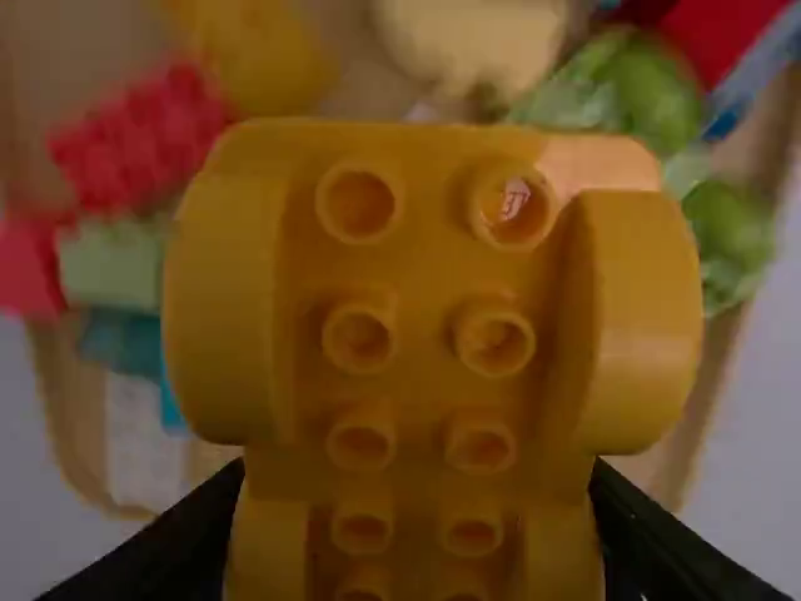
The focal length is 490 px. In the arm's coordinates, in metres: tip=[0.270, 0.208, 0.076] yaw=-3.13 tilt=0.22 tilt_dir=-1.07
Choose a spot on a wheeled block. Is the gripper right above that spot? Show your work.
Wheeled block: pixel (424, 294)
Where the gripper would land: (413, 482)
Error right in the image ≈ 0.005 m
Error up in the image ≈ 0.044 m
Image right, in the arm's axes = (cos(yaw), sin(yaw)) = (cos(-3.13), sin(-3.13)) = (-1.000, -0.012)
Image up, in the arm's axes = (-sin(yaw), cos(yaw)) = (0.012, -1.000)
Move = error right × image right + error up × image up = 0.005 × (-1.000, -0.012) + 0.044 × (0.012, -1.000) = (-0.004, -0.044) m
New position = tip + move = (0.270, 0.208) + (-0.004, -0.044) = (0.266, 0.164) m
Length of the move = √((-0.004)² + (-0.044)²) = 0.044 m
Lined up (within 0.02 m)? 0.044 ≥ 0.02, so no
